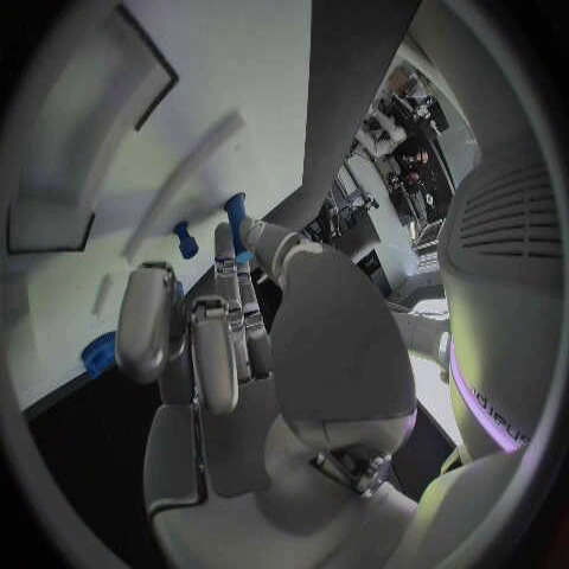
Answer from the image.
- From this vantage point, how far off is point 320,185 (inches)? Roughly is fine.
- 11 in
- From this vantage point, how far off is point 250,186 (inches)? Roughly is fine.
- 5 in
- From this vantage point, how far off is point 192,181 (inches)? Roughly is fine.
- 3 in
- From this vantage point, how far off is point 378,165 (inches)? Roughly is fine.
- 89 in
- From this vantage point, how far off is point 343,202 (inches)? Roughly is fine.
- 57 in
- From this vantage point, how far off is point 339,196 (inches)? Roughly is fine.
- 59 in
